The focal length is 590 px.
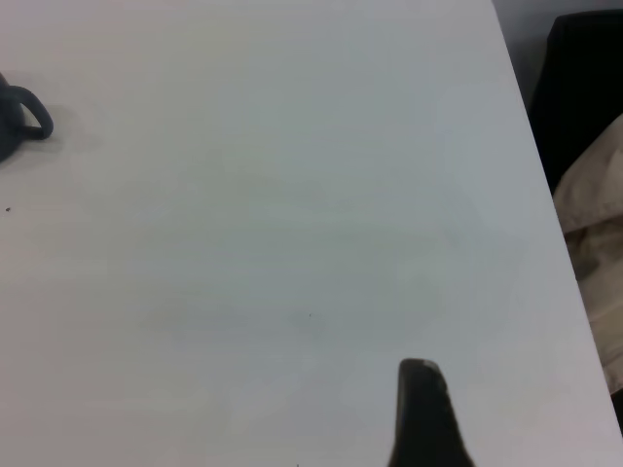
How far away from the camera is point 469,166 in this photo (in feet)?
1.902

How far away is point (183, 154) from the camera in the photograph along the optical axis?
22.46 inches

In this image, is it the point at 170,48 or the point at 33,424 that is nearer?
the point at 33,424

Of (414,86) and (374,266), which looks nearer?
(374,266)

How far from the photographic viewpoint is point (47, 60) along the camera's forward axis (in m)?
0.618

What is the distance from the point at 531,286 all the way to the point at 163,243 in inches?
12.79

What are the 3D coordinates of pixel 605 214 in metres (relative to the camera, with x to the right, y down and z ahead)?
(0.354, -0.028, 0.707)

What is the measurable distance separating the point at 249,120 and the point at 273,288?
186mm

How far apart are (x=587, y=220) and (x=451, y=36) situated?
0.901ft

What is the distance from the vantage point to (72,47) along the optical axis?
62.9 cm

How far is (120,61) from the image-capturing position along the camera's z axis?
623 millimetres

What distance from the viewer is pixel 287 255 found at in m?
0.523

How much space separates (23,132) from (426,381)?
1.732 feet

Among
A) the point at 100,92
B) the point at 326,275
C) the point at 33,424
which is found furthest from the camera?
the point at 100,92

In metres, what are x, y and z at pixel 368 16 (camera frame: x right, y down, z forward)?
(0.071, -0.253, 0.677)

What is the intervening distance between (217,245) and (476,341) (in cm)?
23.5

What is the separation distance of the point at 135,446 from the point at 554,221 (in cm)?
40.9

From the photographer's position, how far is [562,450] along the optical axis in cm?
45.2

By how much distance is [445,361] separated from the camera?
0.482m

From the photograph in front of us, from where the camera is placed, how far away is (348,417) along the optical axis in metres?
0.456

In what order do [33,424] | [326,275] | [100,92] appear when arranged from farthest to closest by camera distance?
1. [100,92]
2. [326,275]
3. [33,424]

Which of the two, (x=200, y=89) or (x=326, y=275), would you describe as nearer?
(x=326, y=275)

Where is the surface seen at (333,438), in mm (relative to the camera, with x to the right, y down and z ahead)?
(21, 151, 449)
